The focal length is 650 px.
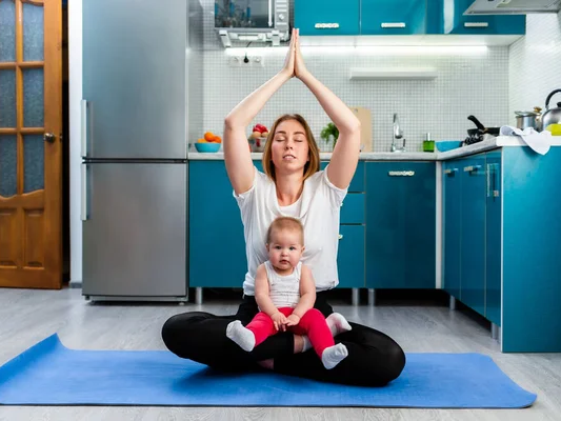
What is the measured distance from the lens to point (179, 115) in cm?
379

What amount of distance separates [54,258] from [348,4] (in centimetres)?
262

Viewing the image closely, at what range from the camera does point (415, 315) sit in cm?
355

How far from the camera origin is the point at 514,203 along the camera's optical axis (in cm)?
263

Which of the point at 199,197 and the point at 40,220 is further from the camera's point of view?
the point at 40,220

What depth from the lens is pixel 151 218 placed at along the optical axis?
3806 mm

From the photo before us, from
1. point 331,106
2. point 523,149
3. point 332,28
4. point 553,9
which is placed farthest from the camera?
point 332,28

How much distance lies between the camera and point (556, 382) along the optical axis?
2.18m

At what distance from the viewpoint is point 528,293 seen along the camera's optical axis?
264 centimetres

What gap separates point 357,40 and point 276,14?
58 cm

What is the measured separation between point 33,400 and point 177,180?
6.78 ft

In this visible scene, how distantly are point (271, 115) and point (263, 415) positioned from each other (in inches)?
117

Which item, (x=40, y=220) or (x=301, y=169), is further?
(x=40, y=220)

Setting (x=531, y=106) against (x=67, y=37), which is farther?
(x=67, y=37)

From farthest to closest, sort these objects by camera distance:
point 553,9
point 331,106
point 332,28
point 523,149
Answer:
1. point 332,28
2. point 553,9
3. point 523,149
4. point 331,106

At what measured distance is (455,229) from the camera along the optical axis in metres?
3.51

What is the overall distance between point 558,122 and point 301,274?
1520mm

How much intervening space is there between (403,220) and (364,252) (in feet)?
0.97

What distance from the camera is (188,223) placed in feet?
12.6

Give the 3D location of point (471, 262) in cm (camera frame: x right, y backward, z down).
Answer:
(94, -320, 26)

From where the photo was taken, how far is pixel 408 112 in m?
4.44

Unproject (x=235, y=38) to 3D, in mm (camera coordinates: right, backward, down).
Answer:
(-295, -4214, -1121)

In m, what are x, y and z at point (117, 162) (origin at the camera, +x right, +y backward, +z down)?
(-0.96, -3.81, -0.28)
